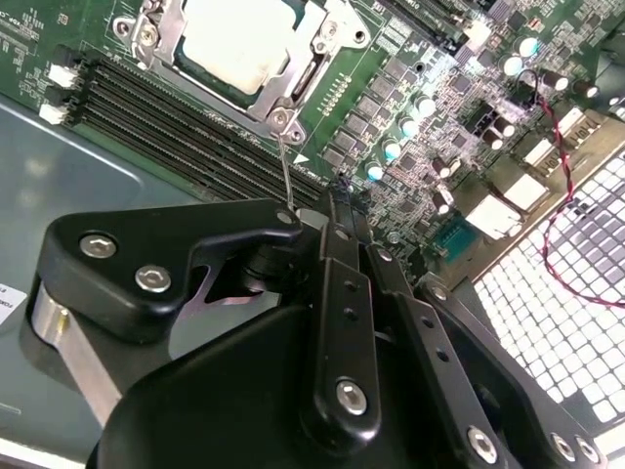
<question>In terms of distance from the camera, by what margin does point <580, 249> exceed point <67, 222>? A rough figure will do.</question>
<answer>Roughly 0.09 metres.</answer>
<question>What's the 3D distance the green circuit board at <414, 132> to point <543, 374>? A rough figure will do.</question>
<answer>About 0.12 metres apart.</answer>
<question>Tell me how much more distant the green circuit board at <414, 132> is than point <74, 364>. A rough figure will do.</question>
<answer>Looks like 0.12 metres.</answer>
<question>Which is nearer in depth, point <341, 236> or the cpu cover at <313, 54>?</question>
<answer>Point <341, 236> sits closer.</answer>
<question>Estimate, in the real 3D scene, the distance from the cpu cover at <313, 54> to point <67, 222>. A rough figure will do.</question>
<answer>Approximately 0.14 metres.</answer>
